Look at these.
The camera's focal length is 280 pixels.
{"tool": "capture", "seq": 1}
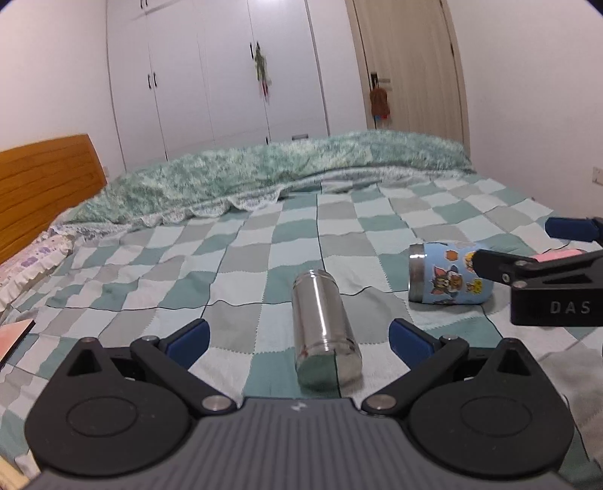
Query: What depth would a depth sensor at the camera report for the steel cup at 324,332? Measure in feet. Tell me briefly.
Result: Looks like 0.8ft.
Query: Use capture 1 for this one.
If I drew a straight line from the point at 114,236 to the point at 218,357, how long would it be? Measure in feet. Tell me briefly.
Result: About 2.5ft apart.
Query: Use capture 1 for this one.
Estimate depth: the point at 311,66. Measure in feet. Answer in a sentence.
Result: It's roughly 5.8ft from the lens.
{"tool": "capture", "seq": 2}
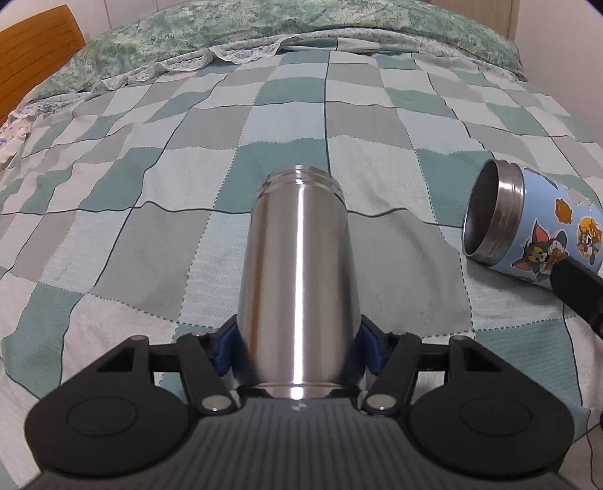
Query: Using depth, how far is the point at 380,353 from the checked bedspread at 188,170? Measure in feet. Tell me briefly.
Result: ~0.9ft
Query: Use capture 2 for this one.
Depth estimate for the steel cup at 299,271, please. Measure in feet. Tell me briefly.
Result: 0.4ft from the camera.
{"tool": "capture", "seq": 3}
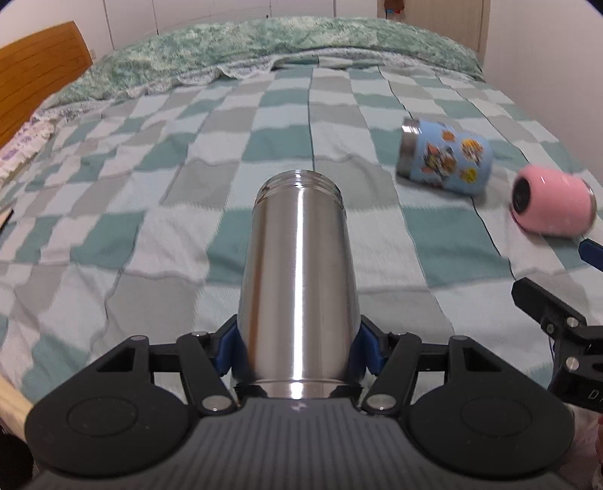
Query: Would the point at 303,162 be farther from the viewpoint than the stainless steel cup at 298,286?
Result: Yep
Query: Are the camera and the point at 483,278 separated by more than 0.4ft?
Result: Yep
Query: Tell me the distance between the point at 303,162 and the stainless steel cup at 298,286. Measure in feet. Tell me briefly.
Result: roughly 0.9ft
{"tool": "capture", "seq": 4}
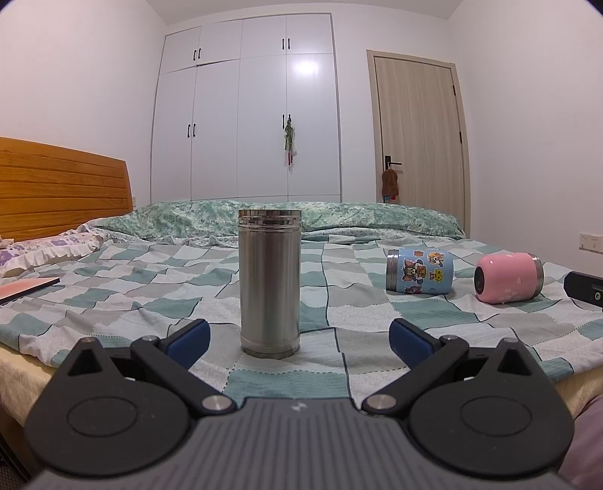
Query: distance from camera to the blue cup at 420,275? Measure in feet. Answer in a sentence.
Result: I'd say 1.4ft.
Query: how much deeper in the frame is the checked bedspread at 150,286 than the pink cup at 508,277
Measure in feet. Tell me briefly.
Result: Looks like 0.6ft.
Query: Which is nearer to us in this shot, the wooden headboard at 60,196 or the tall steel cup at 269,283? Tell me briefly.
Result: Closer: the tall steel cup
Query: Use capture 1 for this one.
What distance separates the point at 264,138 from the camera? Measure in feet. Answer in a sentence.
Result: Its depth is about 6.5ft.
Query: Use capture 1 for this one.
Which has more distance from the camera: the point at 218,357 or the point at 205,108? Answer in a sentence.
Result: The point at 205,108 sits farther back.
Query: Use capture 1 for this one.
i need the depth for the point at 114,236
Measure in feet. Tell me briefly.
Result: Depth: 2.7ft.
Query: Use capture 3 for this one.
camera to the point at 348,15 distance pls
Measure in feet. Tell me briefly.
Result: Roughly 4.6ft from the viewpoint.
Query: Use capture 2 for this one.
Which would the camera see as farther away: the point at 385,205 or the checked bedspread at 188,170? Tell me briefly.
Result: the checked bedspread at 188,170
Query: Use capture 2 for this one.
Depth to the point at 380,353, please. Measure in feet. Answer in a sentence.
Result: I'd say 0.3ft.
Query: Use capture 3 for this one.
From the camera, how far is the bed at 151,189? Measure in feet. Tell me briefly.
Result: Estimated at 1.2ft.
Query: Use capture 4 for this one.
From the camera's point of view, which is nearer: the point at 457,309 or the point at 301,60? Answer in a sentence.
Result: I'd say the point at 457,309.
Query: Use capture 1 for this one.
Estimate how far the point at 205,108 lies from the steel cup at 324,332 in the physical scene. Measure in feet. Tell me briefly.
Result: Roughly 7.0ft.
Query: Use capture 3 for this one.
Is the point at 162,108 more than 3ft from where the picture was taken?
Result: Nope
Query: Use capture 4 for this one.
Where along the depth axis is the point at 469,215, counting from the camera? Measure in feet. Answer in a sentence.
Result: Its depth is about 7.4ft.
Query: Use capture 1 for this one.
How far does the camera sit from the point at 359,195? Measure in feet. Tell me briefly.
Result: Depth: 2.7ft.
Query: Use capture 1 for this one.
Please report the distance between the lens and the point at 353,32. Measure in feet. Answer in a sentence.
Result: I'd say 5.3ft.
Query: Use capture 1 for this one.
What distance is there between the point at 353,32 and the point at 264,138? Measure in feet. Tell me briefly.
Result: Around 3.7ft, point to point.
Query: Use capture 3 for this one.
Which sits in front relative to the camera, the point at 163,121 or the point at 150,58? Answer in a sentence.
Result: The point at 163,121 is closest.
